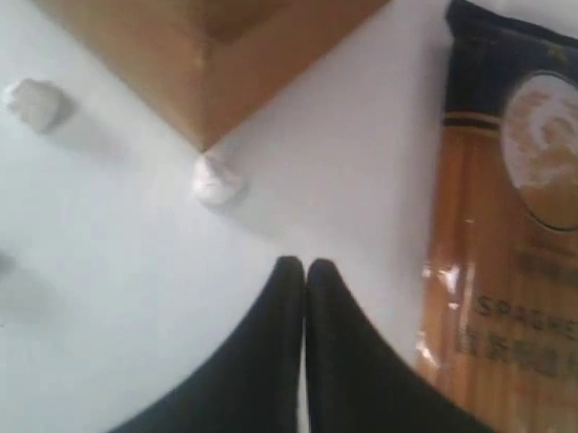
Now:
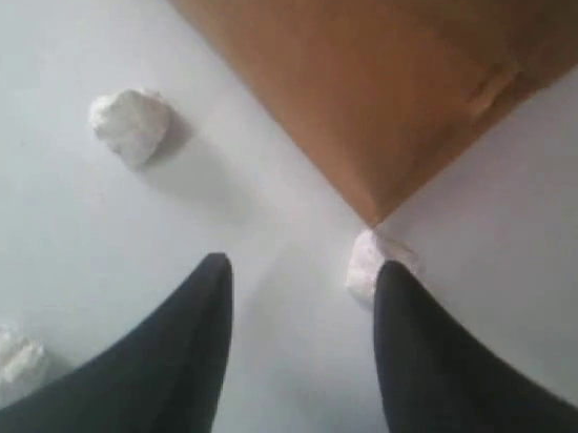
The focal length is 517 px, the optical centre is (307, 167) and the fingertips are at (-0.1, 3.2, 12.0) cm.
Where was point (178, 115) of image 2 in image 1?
[65, 95]
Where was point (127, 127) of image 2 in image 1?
[29, 104]
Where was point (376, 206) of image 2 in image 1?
[197, 135]
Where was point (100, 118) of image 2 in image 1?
[9, 98]
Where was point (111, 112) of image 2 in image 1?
[16, 94]
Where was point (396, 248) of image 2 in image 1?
[224, 167]
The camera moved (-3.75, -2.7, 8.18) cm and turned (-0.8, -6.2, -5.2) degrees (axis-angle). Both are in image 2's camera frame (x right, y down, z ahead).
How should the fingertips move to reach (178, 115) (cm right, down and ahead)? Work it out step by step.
Same point in image 1: (65, 95)
Lens distortion: small
With the camera's turn undone = (65, 95) rotated by (0.8, 6.2, 5.2) degrees = (137, 73)
Disparity in y = 73 − 115 = -42 px
Pixels from centre = 73 − 167 = -94 px
Depth = (focal length × move down − pixels from centre × move ahead) / disparity = (517 × (-2.7) − (-94) × 8.18) / (-42) = (-1395.9 − (-768.92)) / (-42) = -626.98 / (-42) = 14.9 cm
Right of the camera = (x − centre x) × depth / focal length = (178 − 307) × 14.9 / 517 = -3.7 cm
Down from the camera = (y − centre y) × depth / focal length = (115 − 167) × 14.9 / 517 = -1.5 cm
Offset = (right, down, depth) − fingertips = (-3.7, -1.5, 14.9) − (-0.1, 3.2, 12.0) = (-3.6, -4.7, 2.9) cm
If I closed now, would that point be between the fingertips? no
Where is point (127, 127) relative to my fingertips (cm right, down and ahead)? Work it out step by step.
Same point in image 1: (29, 104)
Lens distortion: small
With the camera's turn undone = (29, 104) rotated by (0.8, 6.2, 5.2) degrees = (104, 79)
Disparity in y = 79 − 127 = -48 px
Pixels from centre = 79 − 167 = -88 px
Depth = (focal length × move down − pixels from centre × move ahead) / disparity = (517 × (-2.7) − (-88) × 8.18) / (-48) = (-1395.9 − (-719.84)) / (-48) = -676.06 / (-48) = 14.1 cm
Right of the camera = (x − centre x) × depth / focal length = (127 − 307) × 14.1 / 517 = -4.9 cm
Down from the camera = (y − centre y) × depth / focal length = (127 − 167) × 14.1 / 517 = -1.1 cm
Offset = (right, down, depth) − fingertips = (-4.9, -1.1, 14.1) − (-0.1, 3.2, 12.0) = (-4.8, -4.3, 2.1) cm
If I closed now, would that point be between the fingertips? no
